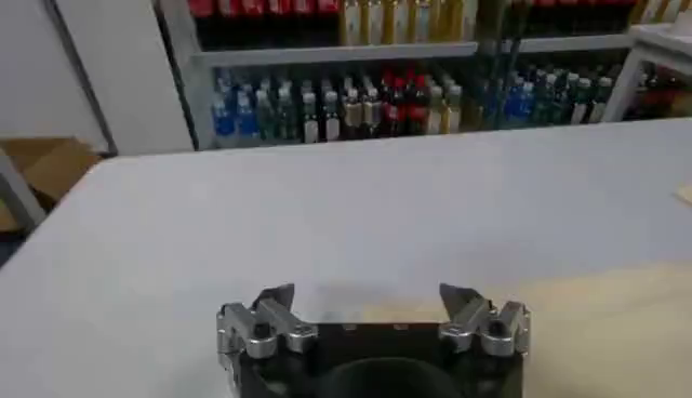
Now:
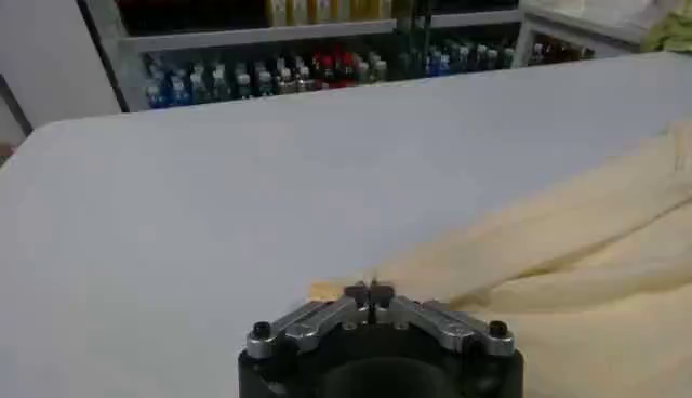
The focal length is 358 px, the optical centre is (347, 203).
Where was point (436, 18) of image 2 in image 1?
[525, 43]
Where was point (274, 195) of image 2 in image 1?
[352, 300]
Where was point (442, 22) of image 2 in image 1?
[532, 46]
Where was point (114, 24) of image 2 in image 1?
[188, 38]
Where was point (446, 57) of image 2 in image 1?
[529, 84]
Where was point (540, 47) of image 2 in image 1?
[645, 77]
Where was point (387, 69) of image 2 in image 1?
[462, 95]
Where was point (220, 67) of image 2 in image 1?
[286, 84]
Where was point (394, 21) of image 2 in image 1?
[475, 44]
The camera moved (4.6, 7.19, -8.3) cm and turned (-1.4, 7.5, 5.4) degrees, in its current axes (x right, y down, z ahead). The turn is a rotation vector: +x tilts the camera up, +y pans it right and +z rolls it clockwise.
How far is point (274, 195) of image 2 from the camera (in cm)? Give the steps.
Match in image 1: (352, 300)
Lens distortion: small
Corrected for the turn = (352, 300) rotated by (1.4, -7.5, -5.4) degrees = (314, 292)
Parallax in y = 292 - 195 = 97 px
Pixels from centre = 292 - 203 = 89 px
Depth = (focal length * move down - pixels from centre * move ahead) / parallax = (358 * 7.19 - 89 * (-8.3)) / 97 = (2574.02 - (-738.7)) / 97 = 3312.72 / 97 = 34.2 cm
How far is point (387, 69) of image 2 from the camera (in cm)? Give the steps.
Match in image 1: (462, 95)
Lens distortion: small
Corrected for the turn = (462, 95) rotated by (1.4, -7.5, -5.4) degrees = (402, 81)
Parallax in x = 402 - 387 = 15 px
Pixels from centre = 402 - 347 = 55 px
Depth = (focal length * move right - pixels from centre * move ahead) / parallax = (358 * 4.6 - 55 * (-8.3)) / 15 = (1646.8 - (-456.5)) / 15 = 2103.3 / 15 = 140.2 cm
